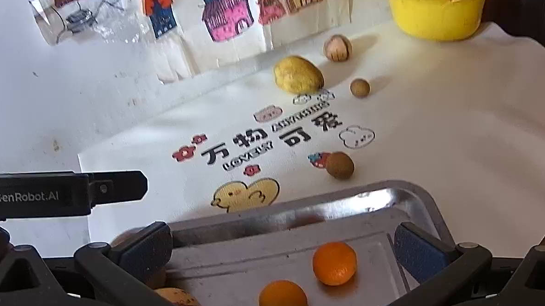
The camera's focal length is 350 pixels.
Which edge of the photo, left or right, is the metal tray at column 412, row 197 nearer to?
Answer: right
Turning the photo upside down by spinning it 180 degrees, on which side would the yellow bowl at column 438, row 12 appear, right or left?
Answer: left
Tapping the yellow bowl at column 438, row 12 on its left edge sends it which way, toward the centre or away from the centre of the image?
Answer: away from the centre
